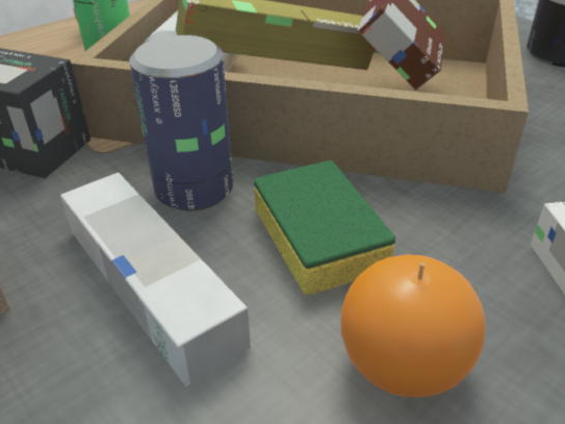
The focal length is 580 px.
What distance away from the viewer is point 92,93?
0.524 meters

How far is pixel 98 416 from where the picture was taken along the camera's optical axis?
1.067 feet

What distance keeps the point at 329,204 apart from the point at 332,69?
0.285m

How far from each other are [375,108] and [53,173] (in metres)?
0.283

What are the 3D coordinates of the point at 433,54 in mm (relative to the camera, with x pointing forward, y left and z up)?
(534, -138, 144)

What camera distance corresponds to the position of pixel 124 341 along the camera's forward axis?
1.201 feet

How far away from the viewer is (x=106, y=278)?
40.7 cm

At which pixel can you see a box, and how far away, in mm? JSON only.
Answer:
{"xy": [274, 29], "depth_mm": 529}

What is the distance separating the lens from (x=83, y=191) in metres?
0.427

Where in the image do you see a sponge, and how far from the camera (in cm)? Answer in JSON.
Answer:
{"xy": [322, 225], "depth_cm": 40.3}

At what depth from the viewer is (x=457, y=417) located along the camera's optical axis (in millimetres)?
322

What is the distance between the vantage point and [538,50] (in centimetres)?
66.8

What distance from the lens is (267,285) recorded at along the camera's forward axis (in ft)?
1.319

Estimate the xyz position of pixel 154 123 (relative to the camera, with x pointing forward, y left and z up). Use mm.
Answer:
(419, 92, 64)
